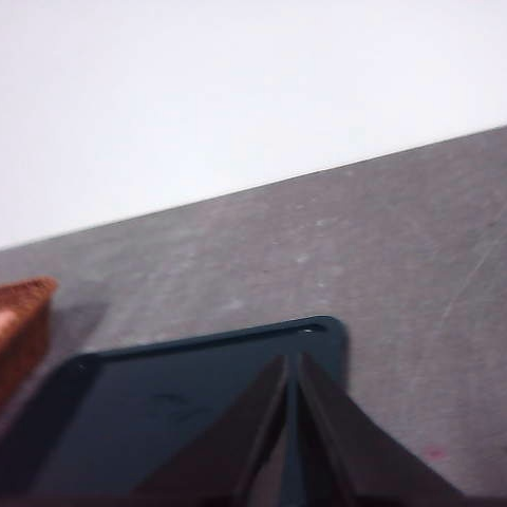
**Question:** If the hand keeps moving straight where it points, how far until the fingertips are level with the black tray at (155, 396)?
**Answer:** Looks like 193 mm.

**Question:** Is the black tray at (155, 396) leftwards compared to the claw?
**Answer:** yes

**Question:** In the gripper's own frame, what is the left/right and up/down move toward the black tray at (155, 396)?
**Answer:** Move 101 mm left and 160 mm down.

